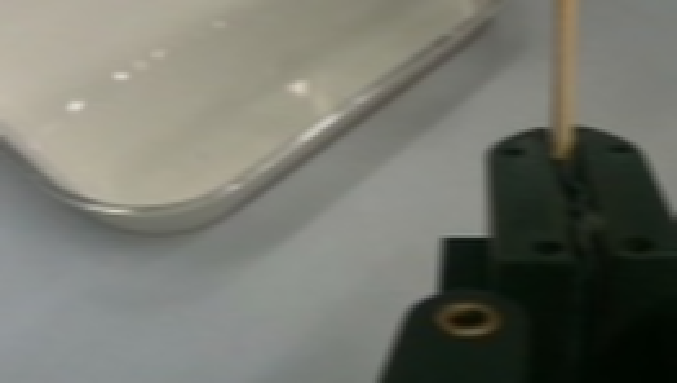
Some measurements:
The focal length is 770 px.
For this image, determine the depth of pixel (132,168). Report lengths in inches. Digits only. 8.1
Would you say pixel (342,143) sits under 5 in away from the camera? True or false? false
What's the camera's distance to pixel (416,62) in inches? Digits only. 8.2
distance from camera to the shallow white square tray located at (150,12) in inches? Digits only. 9.5
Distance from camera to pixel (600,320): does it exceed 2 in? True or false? true
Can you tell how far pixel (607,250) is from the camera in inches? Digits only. 3.0
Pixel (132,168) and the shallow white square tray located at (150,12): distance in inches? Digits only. 2.3
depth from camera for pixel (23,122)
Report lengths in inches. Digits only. 8.4
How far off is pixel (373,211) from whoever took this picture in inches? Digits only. 7.9
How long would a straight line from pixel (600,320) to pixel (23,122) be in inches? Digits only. 6.9
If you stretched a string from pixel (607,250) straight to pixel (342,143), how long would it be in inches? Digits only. 5.6
